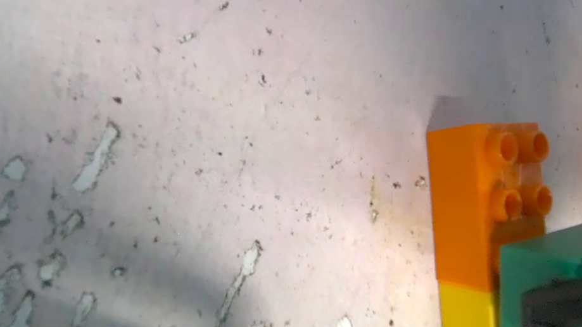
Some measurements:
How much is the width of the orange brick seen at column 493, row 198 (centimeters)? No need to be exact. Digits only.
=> 4
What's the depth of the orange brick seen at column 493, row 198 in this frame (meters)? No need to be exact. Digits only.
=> 0.13
